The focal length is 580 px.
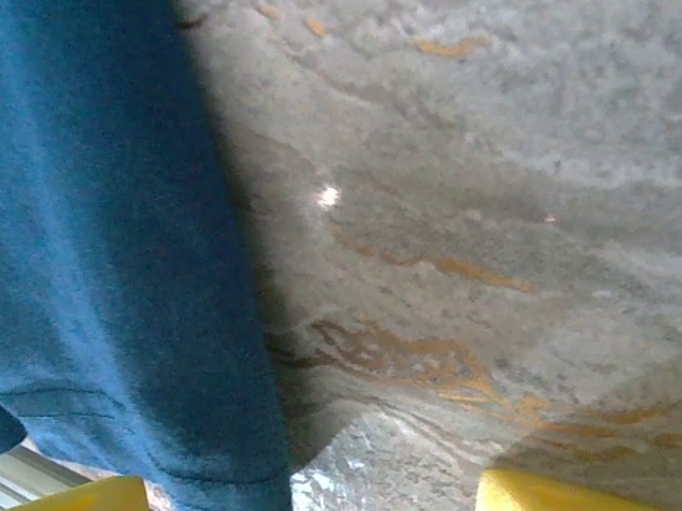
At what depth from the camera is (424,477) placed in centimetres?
10.0

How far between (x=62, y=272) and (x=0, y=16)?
46 millimetres

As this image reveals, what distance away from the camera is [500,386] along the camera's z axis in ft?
0.266

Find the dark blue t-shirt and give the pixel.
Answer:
(28, 194)

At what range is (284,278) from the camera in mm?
92

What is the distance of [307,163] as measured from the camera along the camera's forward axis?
7.8 centimetres

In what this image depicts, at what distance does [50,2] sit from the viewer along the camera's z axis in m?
0.072

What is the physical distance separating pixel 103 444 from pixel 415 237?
10.5cm

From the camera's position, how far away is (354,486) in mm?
112

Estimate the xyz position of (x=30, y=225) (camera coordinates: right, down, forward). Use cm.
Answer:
(-6.1, -0.6, 10.9)

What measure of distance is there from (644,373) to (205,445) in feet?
0.224

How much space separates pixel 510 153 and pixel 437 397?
41 mm

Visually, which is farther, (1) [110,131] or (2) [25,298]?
(2) [25,298]

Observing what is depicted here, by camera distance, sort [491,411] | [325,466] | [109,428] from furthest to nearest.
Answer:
1. [109,428]
2. [325,466]
3. [491,411]

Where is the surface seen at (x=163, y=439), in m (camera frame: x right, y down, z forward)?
(-0.031, 0.032, 0.097)

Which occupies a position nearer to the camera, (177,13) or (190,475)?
(177,13)

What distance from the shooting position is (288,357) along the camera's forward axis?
101mm

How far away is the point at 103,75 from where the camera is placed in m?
0.075
